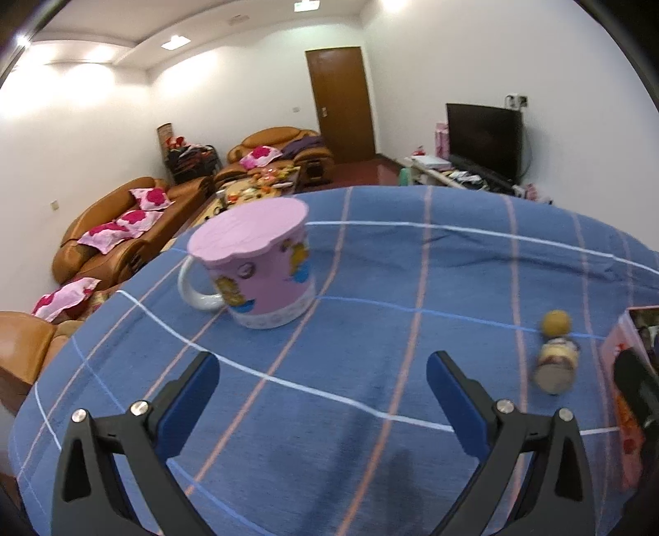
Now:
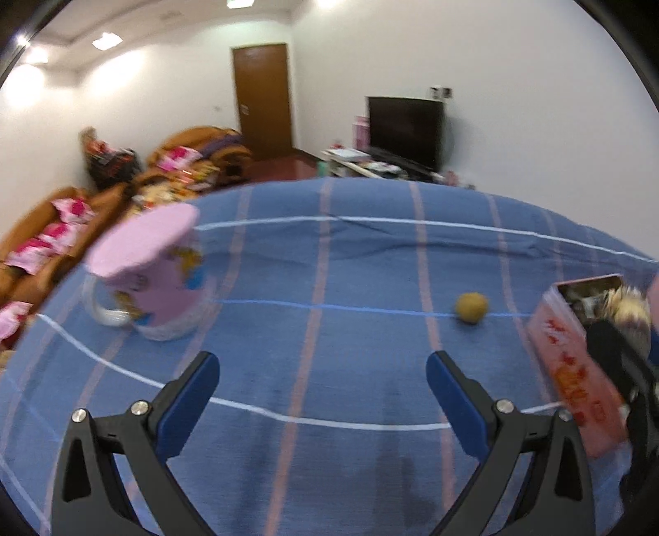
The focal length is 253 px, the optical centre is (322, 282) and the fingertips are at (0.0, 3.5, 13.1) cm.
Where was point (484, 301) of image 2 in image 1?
[567, 320]
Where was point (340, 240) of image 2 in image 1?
[440, 248]
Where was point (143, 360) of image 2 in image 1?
[233, 346]
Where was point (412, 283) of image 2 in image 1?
[504, 296]
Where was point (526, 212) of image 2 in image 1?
[606, 233]
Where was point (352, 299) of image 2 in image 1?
[449, 306]
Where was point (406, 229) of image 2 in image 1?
[500, 243]
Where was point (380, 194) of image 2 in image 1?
[478, 206]
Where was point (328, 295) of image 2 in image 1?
[427, 300]
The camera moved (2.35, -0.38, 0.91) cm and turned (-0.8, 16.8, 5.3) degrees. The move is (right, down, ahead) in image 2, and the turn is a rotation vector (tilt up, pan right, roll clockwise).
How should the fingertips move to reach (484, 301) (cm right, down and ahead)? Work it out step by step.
Match in image 1: (567, 320)
Lens distortion: too large to triangulate
Depth ≈ 16.7 cm
Right of the camera ≈ 12.6 cm
Down from the camera ≈ 1.5 cm
From the fingertips = (right, down, depth) − fingertips = (12.6, 1.5, 16.7) − (0.0, 3.5, 13.1) = (12.6, -2.0, 3.6) cm
Between the fingers? no
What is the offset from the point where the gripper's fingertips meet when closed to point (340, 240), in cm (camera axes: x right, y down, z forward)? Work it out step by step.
Match in image 1: (440, 248)
Lens distortion: too large to triangulate
Depth ≈ 22.9 cm
Right of the camera = (x − centre x) × depth / focal length = (340 − 322) × 22.9 / 253 = 1.6 cm
Down from the camera = (y − centre y) × depth / focal length = (240 − 282) × 22.9 / 253 = -3.8 cm
From the fingertips = (right, down, depth) − fingertips = (1.6, -3.8, 22.9) − (0.0, 3.5, 13.1) = (1.6, -7.3, 9.8) cm
Between the fingers? no
